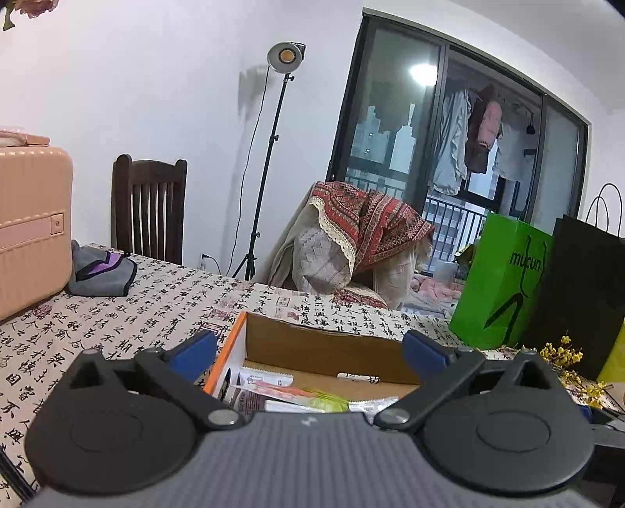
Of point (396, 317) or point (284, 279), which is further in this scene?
point (284, 279)

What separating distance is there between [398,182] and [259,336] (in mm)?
1899

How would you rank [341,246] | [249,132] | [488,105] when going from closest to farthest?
[341,246] < [249,132] < [488,105]

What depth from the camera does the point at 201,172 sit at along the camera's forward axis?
4.196ft

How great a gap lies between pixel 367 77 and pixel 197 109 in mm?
1292

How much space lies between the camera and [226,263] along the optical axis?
1.814 m

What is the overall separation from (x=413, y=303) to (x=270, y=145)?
1.950 m

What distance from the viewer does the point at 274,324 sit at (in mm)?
345

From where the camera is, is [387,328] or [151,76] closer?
[387,328]

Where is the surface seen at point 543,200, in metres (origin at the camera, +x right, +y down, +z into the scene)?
(2.071, -0.533, 1.935)

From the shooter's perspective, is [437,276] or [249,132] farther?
[437,276]

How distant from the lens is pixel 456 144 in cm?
221.8

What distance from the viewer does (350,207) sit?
1.135 m

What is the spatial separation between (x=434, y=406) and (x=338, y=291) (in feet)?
3.234

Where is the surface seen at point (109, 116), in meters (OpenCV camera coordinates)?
(-0.513, -0.370, 0.551)

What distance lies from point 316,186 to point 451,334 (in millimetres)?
819

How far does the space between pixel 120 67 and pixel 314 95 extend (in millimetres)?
1327

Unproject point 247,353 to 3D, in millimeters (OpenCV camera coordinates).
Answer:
(-81, 118, 356)

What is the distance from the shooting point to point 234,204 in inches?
68.65

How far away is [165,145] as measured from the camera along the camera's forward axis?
0.885m

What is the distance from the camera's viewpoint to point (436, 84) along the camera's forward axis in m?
1.678

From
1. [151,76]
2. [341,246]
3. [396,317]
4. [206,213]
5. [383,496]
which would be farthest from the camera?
[206,213]

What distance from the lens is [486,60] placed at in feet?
5.131
